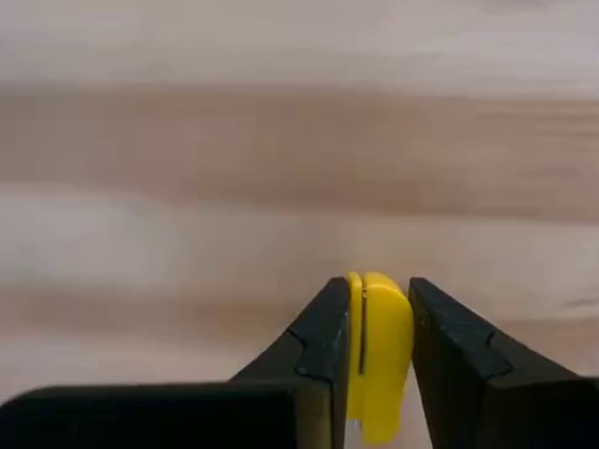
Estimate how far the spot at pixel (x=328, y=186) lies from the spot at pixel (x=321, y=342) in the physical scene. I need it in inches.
2.0

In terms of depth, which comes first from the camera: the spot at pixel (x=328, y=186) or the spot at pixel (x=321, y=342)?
spot at pixel (x=321, y=342)

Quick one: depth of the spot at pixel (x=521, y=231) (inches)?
4.1

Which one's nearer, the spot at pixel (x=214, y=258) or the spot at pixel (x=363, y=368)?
spot at pixel (x=363, y=368)

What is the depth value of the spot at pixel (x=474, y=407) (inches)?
2.4

